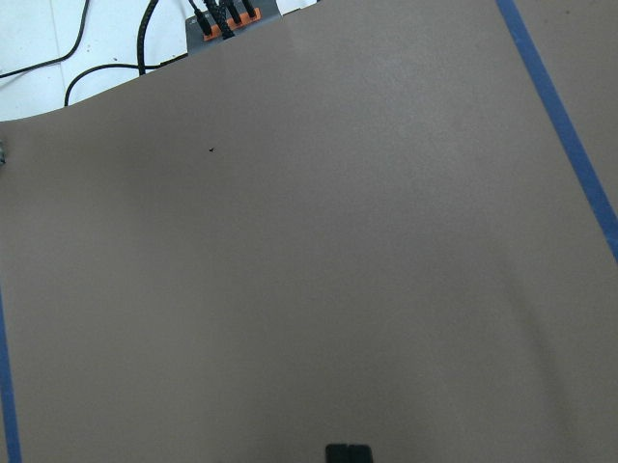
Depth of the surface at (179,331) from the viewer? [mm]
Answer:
291 millimeters.
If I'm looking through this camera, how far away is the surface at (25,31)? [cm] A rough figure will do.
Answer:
51 centimeters.
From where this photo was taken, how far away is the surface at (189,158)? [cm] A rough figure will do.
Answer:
32 centimeters.
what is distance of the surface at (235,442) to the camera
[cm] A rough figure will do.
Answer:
27 centimeters.
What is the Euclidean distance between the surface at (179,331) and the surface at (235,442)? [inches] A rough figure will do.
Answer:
3 inches.
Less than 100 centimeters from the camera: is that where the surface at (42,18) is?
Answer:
Yes.
